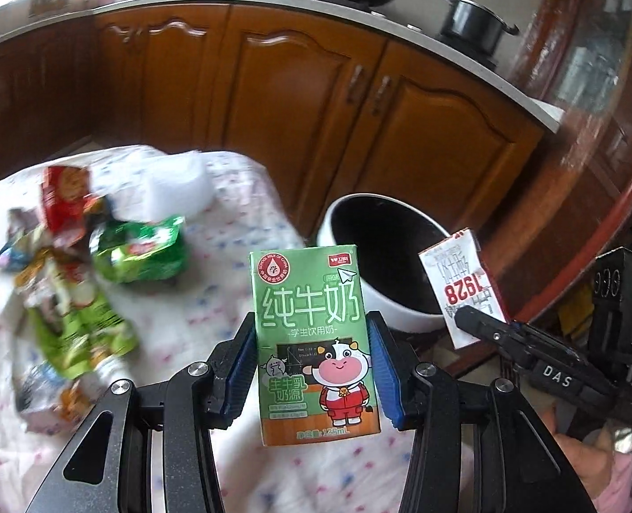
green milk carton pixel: x=314, y=343
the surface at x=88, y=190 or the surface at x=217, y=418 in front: surface at x=217, y=418
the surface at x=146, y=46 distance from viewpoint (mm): 618
